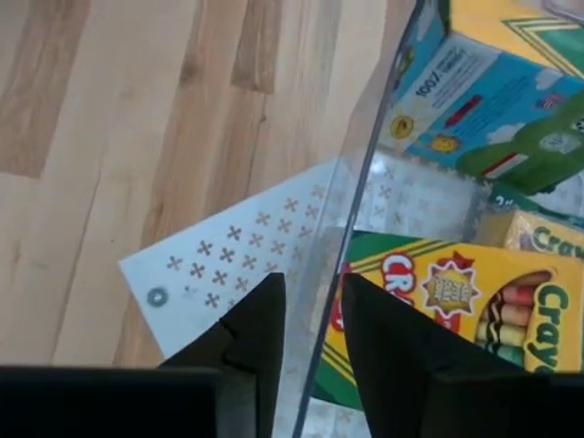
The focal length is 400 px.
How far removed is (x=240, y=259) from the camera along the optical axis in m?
0.19

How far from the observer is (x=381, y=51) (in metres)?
0.38

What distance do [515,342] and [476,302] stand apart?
0.02 meters

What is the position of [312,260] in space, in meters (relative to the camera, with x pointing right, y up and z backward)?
(0.010, -0.021, -0.199)

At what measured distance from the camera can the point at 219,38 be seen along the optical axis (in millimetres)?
355

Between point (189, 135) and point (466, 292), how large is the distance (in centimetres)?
26.0

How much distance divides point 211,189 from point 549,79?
248 mm

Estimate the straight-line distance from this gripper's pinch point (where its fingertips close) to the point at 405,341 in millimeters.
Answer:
44

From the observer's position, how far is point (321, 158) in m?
0.36

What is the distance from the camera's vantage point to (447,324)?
153 millimetres

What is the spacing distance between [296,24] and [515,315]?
1.049 feet

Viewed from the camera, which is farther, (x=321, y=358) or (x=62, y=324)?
(x=62, y=324)

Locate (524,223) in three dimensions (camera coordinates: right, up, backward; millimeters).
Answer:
(102, -2, -177)

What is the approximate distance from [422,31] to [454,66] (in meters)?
0.02

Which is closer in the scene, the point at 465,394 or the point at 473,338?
the point at 465,394

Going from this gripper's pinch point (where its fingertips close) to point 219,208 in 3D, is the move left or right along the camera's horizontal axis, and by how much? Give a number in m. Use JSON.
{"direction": "left", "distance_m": 0.067}

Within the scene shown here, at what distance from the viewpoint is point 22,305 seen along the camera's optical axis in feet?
0.97

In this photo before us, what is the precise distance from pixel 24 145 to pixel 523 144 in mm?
346

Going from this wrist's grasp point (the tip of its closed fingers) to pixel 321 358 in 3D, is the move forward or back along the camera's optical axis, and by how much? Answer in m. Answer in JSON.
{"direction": "forward", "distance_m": 0.048}

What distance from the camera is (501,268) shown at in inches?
6.09

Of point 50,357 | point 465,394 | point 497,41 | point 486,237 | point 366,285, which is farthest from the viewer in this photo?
point 50,357

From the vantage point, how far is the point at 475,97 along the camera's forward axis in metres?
0.16

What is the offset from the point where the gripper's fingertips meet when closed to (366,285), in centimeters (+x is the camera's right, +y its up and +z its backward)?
(1.2, 0.3, 1.3)

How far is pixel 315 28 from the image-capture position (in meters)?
0.37

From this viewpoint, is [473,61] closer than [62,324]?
Yes

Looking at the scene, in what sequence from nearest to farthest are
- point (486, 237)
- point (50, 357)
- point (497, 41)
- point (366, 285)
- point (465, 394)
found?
1. point (465, 394)
2. point (366, 285)
3. point (497, 41)
4. point (486, 237)
5. point (50, 357)

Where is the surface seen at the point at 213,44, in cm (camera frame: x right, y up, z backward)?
(-7.1, 15.6, -35.3)
